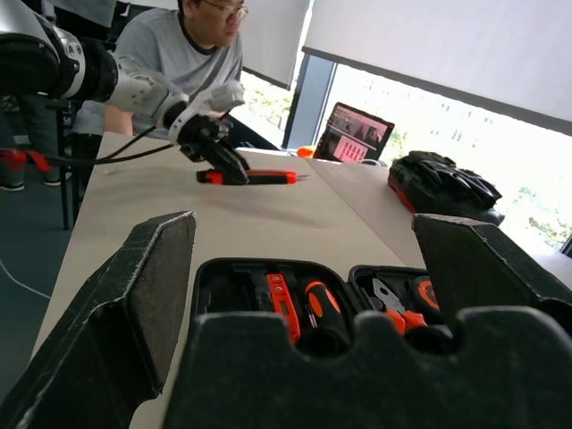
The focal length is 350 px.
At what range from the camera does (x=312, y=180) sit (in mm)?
657

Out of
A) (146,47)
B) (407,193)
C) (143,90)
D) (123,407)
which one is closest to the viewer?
(123,407)

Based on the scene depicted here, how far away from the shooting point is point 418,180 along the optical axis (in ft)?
1.950

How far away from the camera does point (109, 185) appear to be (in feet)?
1.426

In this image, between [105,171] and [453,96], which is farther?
[453,96]

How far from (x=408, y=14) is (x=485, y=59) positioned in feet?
0.901

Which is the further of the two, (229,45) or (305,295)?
(229,45)

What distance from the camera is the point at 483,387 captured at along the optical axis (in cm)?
4.2

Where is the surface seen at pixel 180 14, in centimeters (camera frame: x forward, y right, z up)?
(95.4, -27.9, 53.8)

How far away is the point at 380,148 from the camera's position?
3.027 ft

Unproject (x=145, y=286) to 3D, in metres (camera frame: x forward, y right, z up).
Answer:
(0.064, -0.025, -0.013)

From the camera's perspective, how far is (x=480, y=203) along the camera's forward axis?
0.565 m

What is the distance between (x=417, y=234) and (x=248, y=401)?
7.5cm

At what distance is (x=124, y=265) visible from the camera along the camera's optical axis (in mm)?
64

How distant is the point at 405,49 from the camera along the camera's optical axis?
0.927m

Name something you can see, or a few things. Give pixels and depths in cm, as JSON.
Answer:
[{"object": "person", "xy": [192, 54], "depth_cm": 100.3}]

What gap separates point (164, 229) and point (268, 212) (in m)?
0.419

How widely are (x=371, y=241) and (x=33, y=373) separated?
0.472 metres
